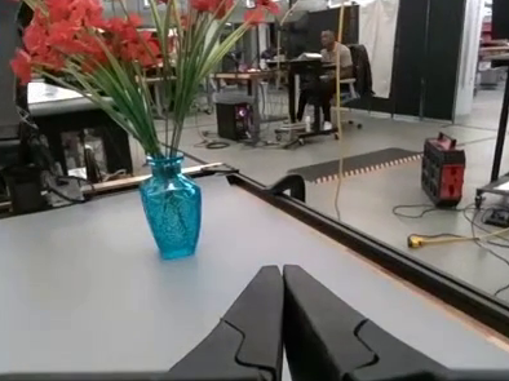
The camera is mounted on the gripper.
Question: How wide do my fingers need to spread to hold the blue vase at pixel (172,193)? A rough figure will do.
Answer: The true width of the blue vase at pixel (172,193) is 72 millimeters.

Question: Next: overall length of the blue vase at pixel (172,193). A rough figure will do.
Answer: The span of the blue vase at pixel (172,193) along its longest direction is 127 millimeters.

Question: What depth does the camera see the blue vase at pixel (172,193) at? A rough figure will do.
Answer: The blue vase at pixel (172,193) lies at roughly 520 millimeters from the camera.

